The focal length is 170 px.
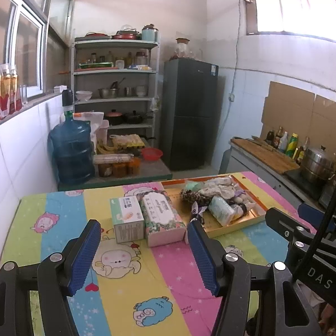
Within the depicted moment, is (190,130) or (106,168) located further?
(190,130)

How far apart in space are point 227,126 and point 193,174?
0.818 meters

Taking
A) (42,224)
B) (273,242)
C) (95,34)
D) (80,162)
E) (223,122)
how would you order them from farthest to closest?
(223,122)
(95,34)
(80,162)
(273,242)
(42,224)

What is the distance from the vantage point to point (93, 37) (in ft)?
4.593

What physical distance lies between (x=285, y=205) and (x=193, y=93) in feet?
5.809

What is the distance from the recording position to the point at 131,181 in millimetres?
1161

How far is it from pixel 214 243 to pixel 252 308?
1.049 ft

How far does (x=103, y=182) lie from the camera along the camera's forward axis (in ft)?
3.562

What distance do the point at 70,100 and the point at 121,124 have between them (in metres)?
1.302

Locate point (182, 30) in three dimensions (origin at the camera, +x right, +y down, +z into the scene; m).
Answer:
(0.285, -2.069, 2.000)

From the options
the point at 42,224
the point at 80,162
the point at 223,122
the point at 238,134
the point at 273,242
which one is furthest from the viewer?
the point at 223,122

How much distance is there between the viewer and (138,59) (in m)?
1.944

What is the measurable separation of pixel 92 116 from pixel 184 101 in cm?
115.1

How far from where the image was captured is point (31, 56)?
0.728 metres

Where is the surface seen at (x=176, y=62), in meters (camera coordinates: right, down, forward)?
(0.129, -1.248, 1.789)

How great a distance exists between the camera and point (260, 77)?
61.36 inches

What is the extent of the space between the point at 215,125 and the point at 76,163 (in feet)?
6.556

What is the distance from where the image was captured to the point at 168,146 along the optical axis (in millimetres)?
2290

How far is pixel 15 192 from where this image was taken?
0.402 meters

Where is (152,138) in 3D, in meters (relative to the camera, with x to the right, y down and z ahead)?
(-0.196, -0.386, 2.221)

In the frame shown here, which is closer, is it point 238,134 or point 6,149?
point 6,149

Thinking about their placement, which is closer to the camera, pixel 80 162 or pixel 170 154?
pixel 80 162

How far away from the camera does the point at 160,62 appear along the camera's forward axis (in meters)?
2.153
